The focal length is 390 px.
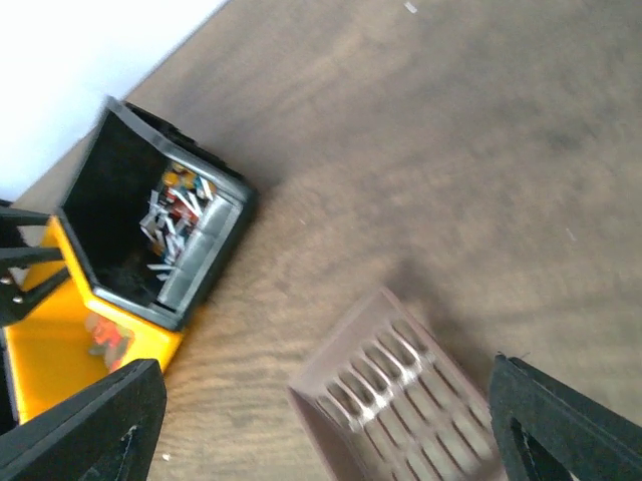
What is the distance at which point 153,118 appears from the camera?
0.320 meters

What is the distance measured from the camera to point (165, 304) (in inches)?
10.99

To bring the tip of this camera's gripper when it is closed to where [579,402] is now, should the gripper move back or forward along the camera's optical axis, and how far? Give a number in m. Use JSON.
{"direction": "back", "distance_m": 0.026}

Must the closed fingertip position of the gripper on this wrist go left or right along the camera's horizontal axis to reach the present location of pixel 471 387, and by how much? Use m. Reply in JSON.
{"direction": "right", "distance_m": 0.071}

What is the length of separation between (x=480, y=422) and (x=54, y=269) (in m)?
0.378

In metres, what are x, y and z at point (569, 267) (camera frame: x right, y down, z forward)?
(0.110, 0.012, 0.171)

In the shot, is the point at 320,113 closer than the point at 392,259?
No

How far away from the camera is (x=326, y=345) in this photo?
0.702 feet

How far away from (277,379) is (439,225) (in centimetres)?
14.3

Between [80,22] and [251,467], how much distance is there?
1.671 feet

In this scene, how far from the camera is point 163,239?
13.69 inches

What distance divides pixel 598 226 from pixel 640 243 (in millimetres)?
16

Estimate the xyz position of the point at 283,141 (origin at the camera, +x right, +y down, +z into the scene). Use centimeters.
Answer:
(-2.8, -7.7, 30.6)

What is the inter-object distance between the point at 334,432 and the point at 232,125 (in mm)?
266

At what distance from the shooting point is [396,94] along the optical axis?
0.250m

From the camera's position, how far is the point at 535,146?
0.191 meters

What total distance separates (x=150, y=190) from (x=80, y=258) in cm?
11.0

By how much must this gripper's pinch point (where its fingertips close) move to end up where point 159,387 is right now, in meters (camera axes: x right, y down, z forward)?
(-0.040, 0.001, -0.001)

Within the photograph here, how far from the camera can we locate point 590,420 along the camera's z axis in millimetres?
63

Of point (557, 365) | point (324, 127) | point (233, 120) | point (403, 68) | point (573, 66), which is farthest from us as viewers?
point (233, 120)

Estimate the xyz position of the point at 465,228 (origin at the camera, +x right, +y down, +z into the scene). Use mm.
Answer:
(76, -6, 203)

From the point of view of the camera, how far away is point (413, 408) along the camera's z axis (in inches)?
7.77

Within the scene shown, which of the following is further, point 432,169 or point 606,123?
point 432,169

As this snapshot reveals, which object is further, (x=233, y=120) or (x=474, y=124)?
(x=233, y=120)

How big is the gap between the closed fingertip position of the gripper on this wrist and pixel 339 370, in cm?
13.1

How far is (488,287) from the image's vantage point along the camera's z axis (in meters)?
0.190

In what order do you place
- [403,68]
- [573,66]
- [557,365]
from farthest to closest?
[403,68], [573,66], [557,365]
